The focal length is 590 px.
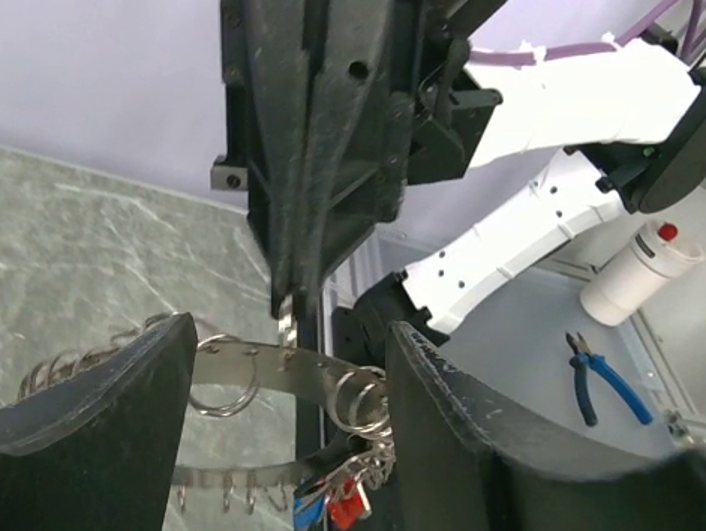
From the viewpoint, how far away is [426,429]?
0.093 meters

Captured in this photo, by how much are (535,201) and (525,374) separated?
1.115 ft

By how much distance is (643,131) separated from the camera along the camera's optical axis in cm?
43.2

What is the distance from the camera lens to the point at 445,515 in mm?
80

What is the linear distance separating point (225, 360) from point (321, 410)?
0.465m

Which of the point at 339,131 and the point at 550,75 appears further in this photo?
the point at 550,75

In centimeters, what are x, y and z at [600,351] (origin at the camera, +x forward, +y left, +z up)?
(88.4, -36.1, -12.6)

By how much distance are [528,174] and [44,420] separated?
83.7 centimetres

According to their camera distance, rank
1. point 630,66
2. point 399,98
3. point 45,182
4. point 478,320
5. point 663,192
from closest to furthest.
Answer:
1. point 399,98
2. point 630,66
3. point 663,192
4. point 45,182
5. point 478,320

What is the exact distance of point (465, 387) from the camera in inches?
3.93

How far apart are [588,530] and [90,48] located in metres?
0.741

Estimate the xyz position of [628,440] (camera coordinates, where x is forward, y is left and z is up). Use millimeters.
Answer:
(778, -354, -225)

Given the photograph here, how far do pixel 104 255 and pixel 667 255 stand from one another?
744 mm

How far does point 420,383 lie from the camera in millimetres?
101

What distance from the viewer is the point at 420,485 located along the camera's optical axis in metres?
0.098

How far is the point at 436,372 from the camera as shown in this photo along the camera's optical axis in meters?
0.107

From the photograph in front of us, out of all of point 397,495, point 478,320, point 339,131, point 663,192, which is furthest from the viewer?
point 478,320

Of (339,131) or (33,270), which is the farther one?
(33,270)

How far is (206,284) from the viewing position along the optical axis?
0.671 metres

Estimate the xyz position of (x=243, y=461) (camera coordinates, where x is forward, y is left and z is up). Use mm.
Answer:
(544, 103, -183)

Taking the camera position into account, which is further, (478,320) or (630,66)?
(478,320)

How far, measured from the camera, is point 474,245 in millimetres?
537

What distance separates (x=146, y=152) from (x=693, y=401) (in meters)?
0.857
